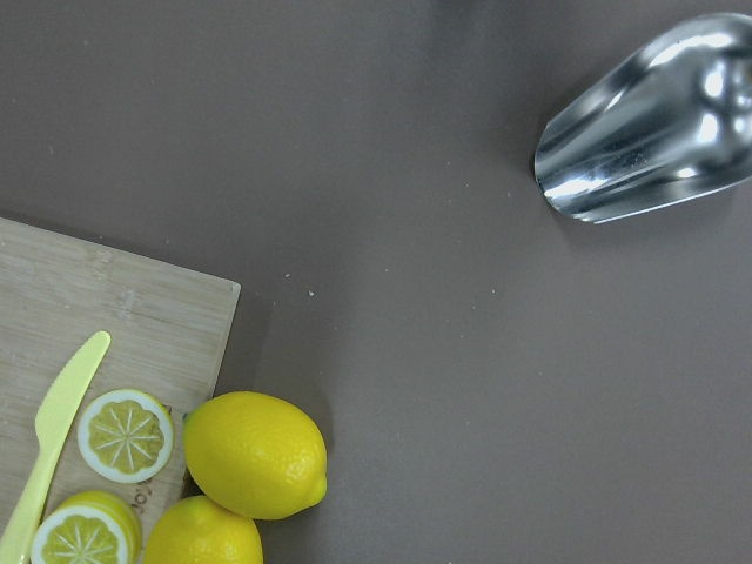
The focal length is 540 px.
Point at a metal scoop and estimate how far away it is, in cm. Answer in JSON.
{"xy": [656, 138], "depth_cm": 32.6}
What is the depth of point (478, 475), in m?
0.356
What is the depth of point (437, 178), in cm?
35.4
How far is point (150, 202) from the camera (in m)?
0.355
